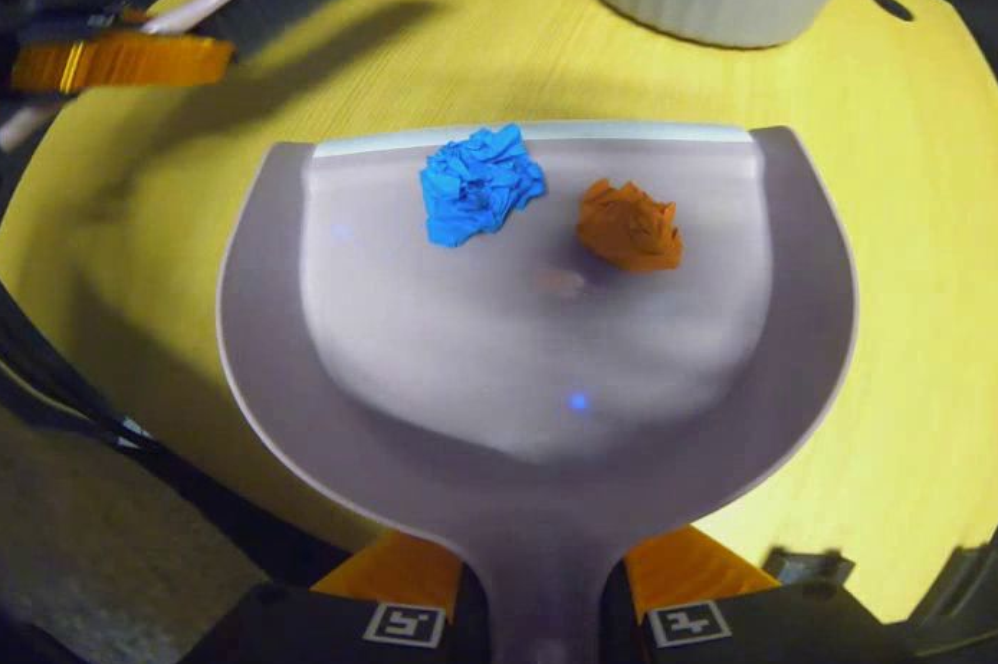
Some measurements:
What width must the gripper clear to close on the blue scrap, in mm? I'd put it at 46 mm.
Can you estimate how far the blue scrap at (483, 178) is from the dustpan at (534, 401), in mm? ~96 mm
